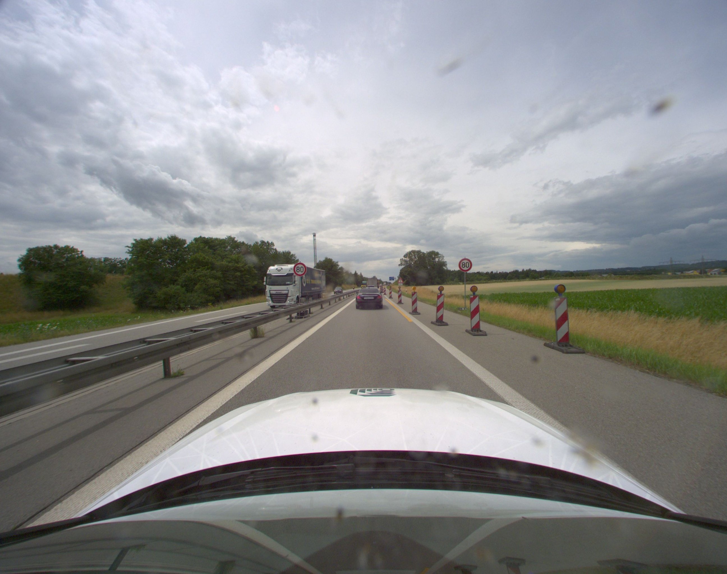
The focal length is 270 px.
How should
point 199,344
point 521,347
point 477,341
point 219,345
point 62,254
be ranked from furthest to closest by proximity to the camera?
1. point 62,254
2. point 219,345
3. point 477,341
4. point 521,347
5. point 199,344

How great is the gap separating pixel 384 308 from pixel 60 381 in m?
16.4

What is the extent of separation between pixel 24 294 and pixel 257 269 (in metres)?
40.0

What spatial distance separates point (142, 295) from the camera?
5121cm

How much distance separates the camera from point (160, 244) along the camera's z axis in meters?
55.3

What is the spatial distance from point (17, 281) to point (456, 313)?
8413 centimetres

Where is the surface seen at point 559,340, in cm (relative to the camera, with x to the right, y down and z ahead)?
(442, 126, 628)

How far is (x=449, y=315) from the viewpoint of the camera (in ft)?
44.5

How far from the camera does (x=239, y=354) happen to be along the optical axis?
265 inches

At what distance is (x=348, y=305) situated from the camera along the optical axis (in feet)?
70.9

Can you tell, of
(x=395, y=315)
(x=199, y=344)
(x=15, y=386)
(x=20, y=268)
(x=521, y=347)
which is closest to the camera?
(x=15, y=386)

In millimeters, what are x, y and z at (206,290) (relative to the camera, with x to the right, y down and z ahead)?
(-31097, 993, 52115)

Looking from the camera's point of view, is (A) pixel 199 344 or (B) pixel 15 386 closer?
(B) pixel 15 386

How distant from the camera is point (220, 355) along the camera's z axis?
22.2 feet

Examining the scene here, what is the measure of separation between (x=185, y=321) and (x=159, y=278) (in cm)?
4903

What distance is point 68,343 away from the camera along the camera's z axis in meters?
9.53

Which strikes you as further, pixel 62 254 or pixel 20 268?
pixel 62 254

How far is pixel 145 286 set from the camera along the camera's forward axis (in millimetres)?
51152

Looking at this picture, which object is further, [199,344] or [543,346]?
[543,346]

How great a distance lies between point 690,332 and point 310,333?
592 inches

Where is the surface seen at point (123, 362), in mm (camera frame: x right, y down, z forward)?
(-3578, 1106, 3967)

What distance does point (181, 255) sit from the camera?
56.4 metres

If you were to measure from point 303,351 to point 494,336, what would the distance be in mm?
5332
